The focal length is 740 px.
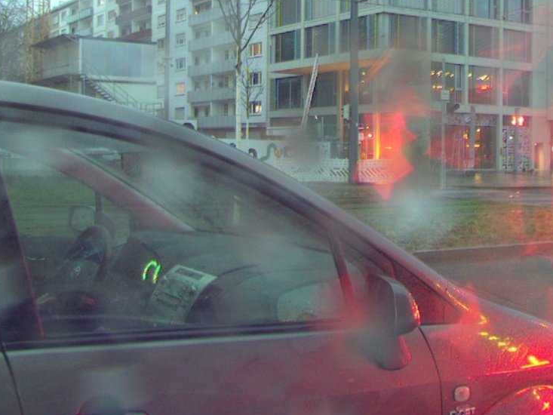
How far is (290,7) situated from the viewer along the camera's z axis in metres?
64.1

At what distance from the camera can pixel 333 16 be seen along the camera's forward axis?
5923 centimetres

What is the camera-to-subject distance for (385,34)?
184 ft

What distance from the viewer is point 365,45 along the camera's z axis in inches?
2232

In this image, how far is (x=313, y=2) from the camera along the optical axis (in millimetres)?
61509

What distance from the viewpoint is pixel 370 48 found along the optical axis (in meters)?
56.2

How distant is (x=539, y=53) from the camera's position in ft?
219

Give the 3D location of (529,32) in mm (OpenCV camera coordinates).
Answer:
(21341, -14454, 65767)

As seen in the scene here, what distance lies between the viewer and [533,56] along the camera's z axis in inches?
2627

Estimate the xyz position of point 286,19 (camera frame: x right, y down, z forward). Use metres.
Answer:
(0.74, -15.74, 64.10)

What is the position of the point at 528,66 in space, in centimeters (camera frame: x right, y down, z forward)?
(2135, -1176, 6628)

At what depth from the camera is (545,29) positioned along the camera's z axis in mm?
66684
